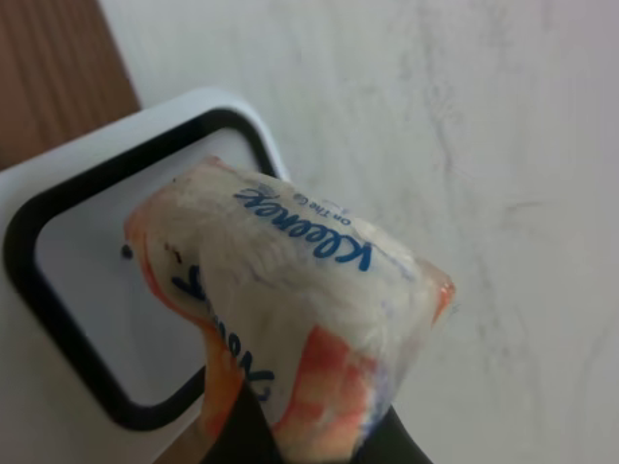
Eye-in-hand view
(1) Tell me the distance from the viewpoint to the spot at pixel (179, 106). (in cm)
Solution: 11.4
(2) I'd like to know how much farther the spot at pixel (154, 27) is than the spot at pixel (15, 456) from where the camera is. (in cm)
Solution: 10.3
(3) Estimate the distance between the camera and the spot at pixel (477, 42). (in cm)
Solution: 16.4
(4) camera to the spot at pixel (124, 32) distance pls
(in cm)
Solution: 21.7
